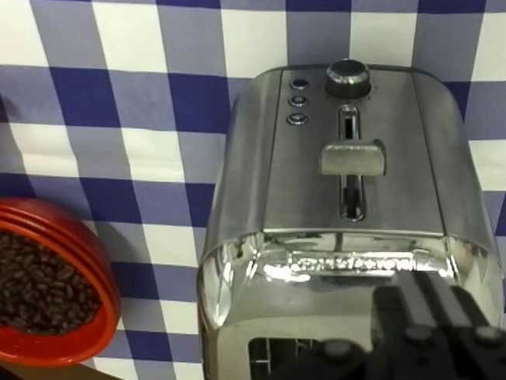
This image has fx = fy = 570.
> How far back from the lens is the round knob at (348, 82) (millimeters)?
From the lens, the round knob at (348, 82) is about 320 mm away.
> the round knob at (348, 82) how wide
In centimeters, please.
The breadth of the round knob at (348, 82) is about 2.4 cm.
